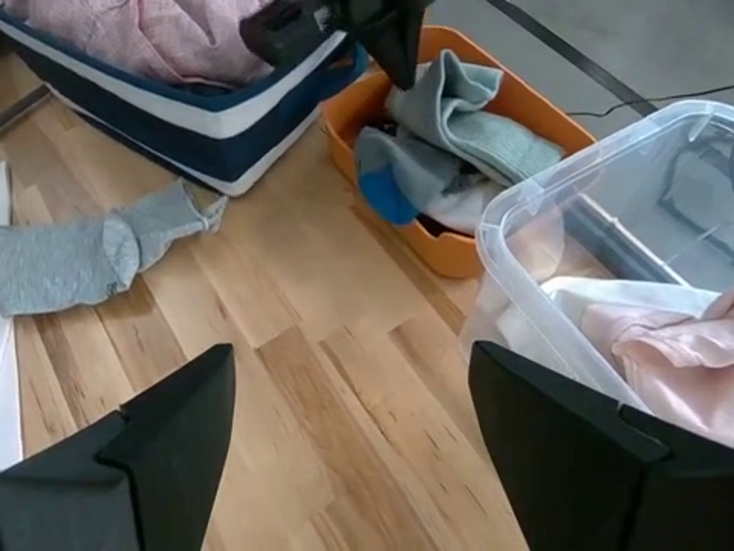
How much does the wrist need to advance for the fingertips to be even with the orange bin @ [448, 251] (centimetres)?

25.5 cm

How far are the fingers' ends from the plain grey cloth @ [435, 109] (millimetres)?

304 mm

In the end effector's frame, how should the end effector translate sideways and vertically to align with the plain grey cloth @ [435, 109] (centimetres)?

right: 7.8 cm, then up: 4.4 cm

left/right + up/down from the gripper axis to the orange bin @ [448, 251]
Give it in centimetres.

right: 8.9 cm, then down: 5.5 cm

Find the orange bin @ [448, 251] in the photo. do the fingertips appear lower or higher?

lower

